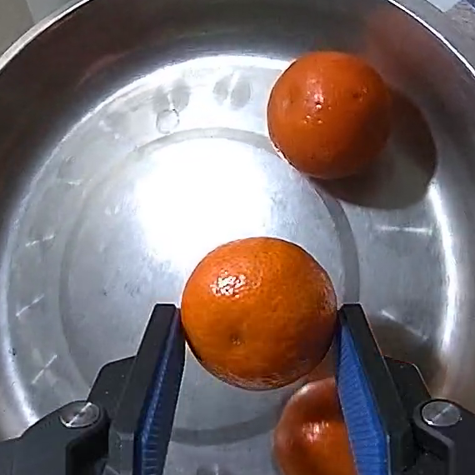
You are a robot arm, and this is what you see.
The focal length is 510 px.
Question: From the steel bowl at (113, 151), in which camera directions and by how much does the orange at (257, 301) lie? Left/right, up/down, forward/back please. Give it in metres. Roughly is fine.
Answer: 0.06 m to the right; 0.04 m down; 0.09 m back

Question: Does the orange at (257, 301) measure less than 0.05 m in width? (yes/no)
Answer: yes

